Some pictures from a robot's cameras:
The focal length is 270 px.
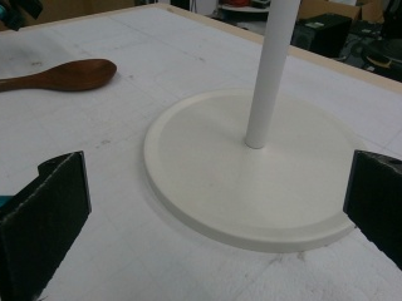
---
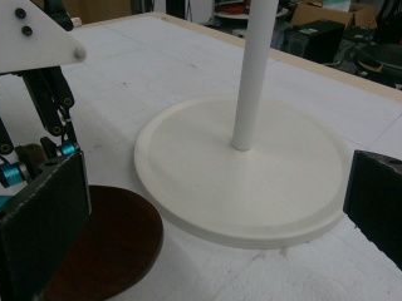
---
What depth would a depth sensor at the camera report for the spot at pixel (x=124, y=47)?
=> 50.4 centimeters or so.
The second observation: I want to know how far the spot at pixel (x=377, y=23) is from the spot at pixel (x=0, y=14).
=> approx 312.2 centimeters
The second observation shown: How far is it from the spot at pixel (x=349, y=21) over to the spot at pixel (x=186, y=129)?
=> 241.6 centimeters
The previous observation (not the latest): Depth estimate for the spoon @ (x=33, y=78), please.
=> About 34.4 centimeters from the camera.
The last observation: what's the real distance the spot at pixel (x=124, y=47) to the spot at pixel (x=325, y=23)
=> Estimated: 166.4 centimeters.
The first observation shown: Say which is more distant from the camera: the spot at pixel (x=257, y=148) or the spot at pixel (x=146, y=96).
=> The spot at pixel (x=146, y=96), I'd say.
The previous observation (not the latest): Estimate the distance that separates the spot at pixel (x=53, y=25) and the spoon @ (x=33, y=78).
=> Around 27.5 centimeters.
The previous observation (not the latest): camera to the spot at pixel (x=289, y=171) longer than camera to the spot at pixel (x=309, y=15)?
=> no
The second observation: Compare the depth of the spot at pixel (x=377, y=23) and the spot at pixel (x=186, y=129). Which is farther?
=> The spot at pixel (x=377, y=23) is the more distant one.
